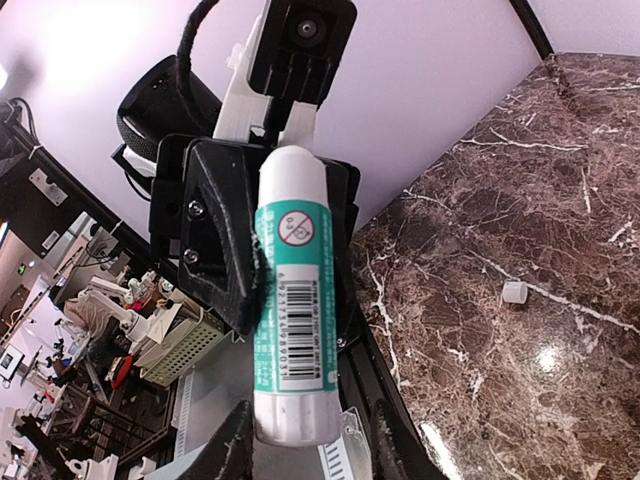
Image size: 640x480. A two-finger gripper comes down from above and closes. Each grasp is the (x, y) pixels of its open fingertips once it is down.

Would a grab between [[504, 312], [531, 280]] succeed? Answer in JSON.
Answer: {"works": true}

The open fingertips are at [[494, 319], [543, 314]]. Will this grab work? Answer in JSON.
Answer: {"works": false, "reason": "misses"}

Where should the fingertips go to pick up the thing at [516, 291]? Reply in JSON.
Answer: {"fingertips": [[497, 307], [536, 284]]}

